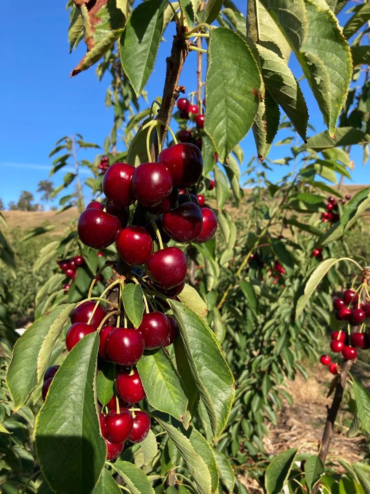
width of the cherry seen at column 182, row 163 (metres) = 0.03
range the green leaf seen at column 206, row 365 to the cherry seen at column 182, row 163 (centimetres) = 12
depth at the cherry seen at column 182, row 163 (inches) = 11
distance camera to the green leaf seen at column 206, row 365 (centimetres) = 27
